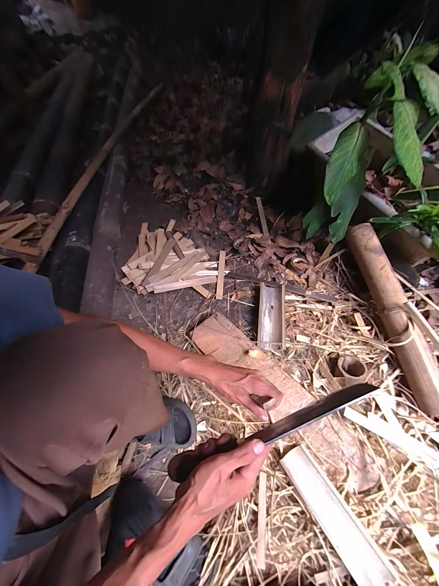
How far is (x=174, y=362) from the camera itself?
1.233 feet

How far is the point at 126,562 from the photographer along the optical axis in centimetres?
23.2

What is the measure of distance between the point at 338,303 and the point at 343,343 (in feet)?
0.470

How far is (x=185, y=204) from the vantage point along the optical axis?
42.70 inches

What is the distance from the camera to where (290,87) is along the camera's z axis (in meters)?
0.749

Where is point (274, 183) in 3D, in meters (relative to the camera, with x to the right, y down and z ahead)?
(0.268, -0.531, 1.038)

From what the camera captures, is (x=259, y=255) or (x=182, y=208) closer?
(x=259, y=255)

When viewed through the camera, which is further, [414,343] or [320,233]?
[320,233]

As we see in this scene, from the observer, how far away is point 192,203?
1027mm

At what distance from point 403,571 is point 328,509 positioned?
146mm

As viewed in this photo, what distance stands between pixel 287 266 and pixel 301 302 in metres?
0.169

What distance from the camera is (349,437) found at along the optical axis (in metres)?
0.504

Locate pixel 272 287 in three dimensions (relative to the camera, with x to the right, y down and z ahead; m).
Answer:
(0.188, -0.019, 0.757)

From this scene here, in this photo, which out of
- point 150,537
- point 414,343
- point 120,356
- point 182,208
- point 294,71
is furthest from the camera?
point 182,208

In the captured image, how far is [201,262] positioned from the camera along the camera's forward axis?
818 mm

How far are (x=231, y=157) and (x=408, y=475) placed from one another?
1425 millimetres

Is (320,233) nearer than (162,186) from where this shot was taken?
Yes

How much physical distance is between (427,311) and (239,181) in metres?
1.002

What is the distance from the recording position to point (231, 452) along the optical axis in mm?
276

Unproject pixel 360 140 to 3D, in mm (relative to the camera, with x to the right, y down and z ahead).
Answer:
(370, -401, 561)

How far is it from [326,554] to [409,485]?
23.6 centimetres

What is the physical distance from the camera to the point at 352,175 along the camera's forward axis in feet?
1.926

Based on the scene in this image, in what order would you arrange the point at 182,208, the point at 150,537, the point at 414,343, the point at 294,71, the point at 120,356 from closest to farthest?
1. the point at 120,356
2. the point at 150,537
3. the point at 414,343
4. the point at 294,71
5. the point at 182,208
